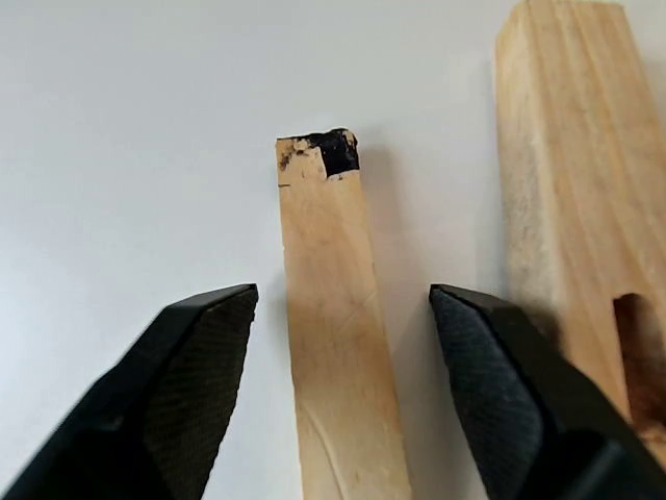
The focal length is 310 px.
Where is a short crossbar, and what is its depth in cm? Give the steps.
Location: (330, 313)
Opposite edges: (289, 324), (379, 313)
Apparent size = √((379 − 289)² + (324 − 313)²) = 91 px
True size ≈ 2.5 cm
Depth = focal length × true size ÷ apparent size = 310 × 2.5 ÷ 91 = 8.5 cm
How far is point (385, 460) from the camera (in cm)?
7.6
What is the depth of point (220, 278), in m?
0.11
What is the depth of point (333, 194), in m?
0.10
